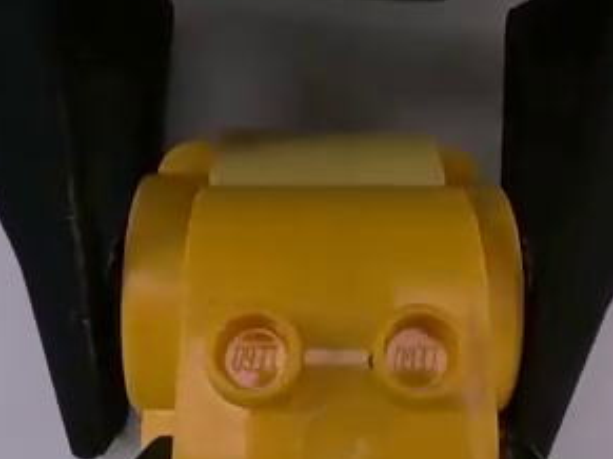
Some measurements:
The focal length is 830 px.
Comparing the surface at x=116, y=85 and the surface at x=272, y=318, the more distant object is the surface at x=116, y=85.
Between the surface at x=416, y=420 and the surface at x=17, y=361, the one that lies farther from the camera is the surface at x=17, y=361.
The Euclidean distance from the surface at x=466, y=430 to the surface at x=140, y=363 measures 3.8 cm.
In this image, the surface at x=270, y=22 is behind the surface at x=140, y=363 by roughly 5.6 cm.
